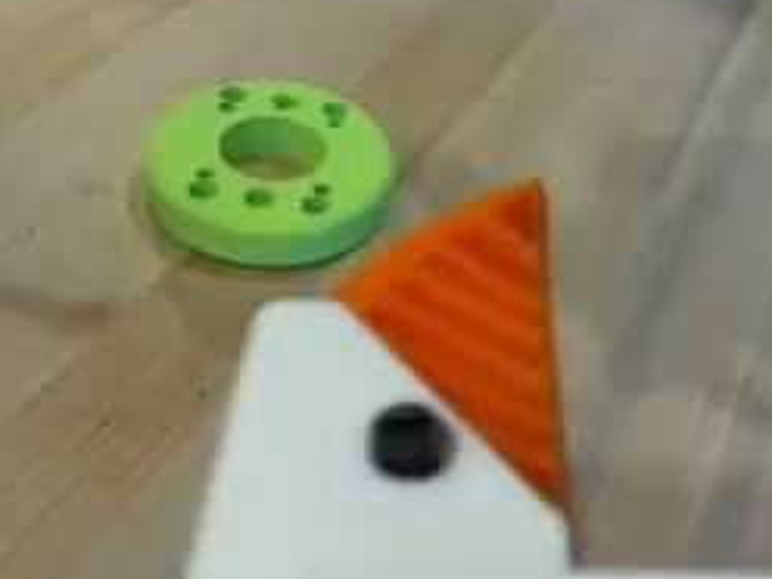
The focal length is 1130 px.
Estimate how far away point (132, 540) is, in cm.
30.1
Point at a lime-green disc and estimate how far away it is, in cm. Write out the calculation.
Location: (266, 150)
Opposite edges: (144, 174), (393, 174)
Size in the image = 393 - 144 = 249 px
Actual size: about 8.5 cm
Depth = focal length * actual size / size in the image = 1130 * 8.5 / 249 = 38.6 cm
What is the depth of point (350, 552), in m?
0.096
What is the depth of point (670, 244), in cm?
44.4
